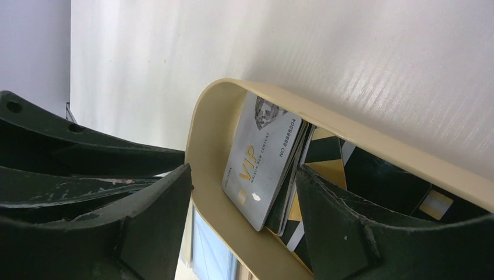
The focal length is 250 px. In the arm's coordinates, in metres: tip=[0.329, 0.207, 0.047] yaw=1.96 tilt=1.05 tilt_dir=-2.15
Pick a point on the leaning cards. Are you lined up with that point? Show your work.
Leaning cards: at (262, 158)
Spot straight below the gripper: (266, 164)
Offset right in the picture ≈ -0.004 m
Offset up in the picture ≈ 0.003 m
Picture right, in the arm's axes = (cos(yaw), sin(yaw)) = (cos(1.96), sin(1.96)) = (-0.379, 0.925)
Picture up, in the arm's axes = (-sin(yaw), cos(yaw)) = (-0.925, -0.379)
Move = offset right × picture right + offset up × picture up = -0.004 × (-0.379, 0.925) + 0.003 × (-0.925, -0.379) = (-0.001, -0.005) m
Target = tip + move = (0.329, 0.207) + (-0.001, -0.005) = (0.328, 0.202) m
Length of the move = √((-0.001)² + (-0.005)²) = 0.005 m
Lined up (within 0.02 m)? 0.005 < 0.02, so yes
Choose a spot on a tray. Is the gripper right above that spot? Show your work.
Tray: at (203, 125)
Spot straight below the gripper: (266, 164)
Offset right in the picture ≈ -0.047 m
Offset up in the picture ≈ 0.025 m
Picture right, in the arm's axes = (cos(yaw), sin(yaw)) = (cos(1.96), sin(1.96)) = (-0.379, 0.925)
Picture up, in the arm's axes = (-sin(yaw), cos(yaw)) = (-0.925, -0.379)
Move = offset right × picture right + offset up × picture up = -0.047 × (-0.379, 0.925) + 0.025 × (-0.925, -0.379) = (-0.005, -0.053) m
Target = tip + move = (0.329, 0.207) + (-0.005, -0.053) = (0.324, 0.154) m
Length of the move = √((-0.005)² + (-0.053)²) = 0.053 m
Lined up (within 0.02 m)? 0.053 ≥ 0.02, so no
